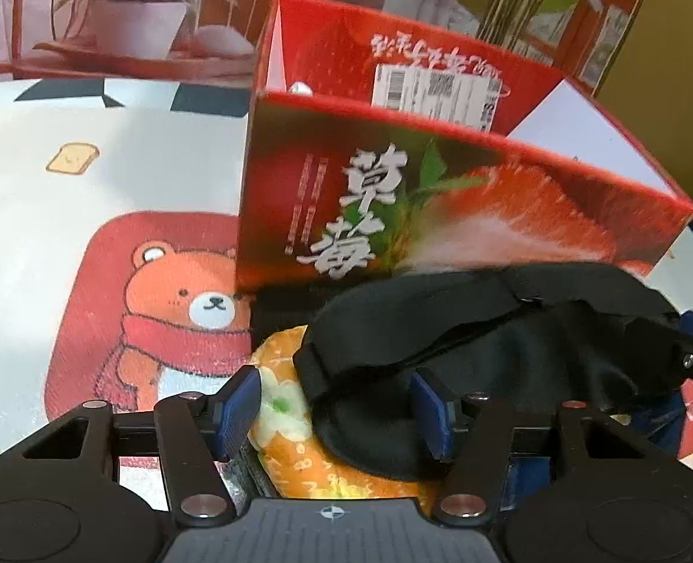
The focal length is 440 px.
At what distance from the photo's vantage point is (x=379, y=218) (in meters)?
0.216

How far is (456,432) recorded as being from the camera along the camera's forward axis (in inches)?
3.89

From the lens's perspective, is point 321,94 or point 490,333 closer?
point 490,333

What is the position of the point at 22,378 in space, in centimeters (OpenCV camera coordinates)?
(-16.4, 5.1, 17.5)

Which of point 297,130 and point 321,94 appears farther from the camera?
point 321,94

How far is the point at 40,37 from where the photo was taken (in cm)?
42.4

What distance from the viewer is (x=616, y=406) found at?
15.7cm

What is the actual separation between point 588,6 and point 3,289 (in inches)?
29.37

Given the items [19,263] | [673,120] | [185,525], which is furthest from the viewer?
[673,120]

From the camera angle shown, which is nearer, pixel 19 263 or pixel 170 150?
pixel 19 263

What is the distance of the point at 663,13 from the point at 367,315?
0.699 m

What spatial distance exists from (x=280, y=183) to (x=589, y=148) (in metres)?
0.286

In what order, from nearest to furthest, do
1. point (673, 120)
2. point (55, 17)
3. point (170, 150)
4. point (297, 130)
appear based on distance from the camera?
point (297, 130), point (170, 150), point (55, 17), point (673, 120)

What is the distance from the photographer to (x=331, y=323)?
14.6 cm

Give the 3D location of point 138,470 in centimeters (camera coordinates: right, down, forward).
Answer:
(-9.2, 8.6, 16.8)

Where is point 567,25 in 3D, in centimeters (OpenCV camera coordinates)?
(32.7, -37.0, 50.3)

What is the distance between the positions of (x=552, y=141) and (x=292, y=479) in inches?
14.77

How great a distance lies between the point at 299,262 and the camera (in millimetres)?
234

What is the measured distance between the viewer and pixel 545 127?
1.261 ft

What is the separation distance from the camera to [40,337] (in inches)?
7.61

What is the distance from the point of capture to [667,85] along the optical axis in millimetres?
505

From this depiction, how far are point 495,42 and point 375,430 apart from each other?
584 millimetres

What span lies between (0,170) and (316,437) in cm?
32.4
